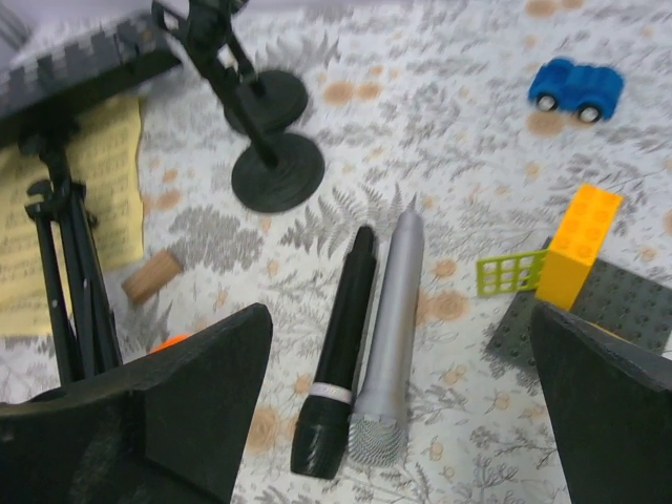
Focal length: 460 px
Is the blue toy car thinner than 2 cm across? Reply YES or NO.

NO

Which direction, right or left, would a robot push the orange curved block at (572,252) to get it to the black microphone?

left

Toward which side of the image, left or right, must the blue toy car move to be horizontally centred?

left

